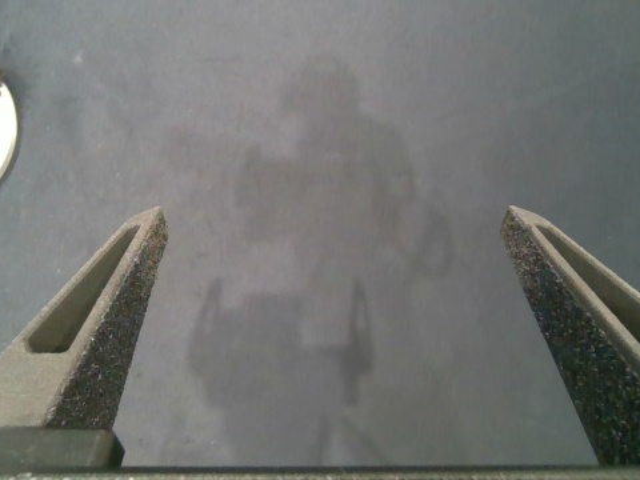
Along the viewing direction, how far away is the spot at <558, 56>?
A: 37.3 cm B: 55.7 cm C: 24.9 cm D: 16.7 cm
A
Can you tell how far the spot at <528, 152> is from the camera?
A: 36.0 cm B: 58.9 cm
A
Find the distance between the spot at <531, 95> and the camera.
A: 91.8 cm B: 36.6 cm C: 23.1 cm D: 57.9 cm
B
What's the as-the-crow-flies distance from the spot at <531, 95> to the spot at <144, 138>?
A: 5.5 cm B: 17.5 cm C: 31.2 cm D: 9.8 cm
C
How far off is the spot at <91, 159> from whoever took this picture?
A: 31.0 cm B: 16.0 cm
A
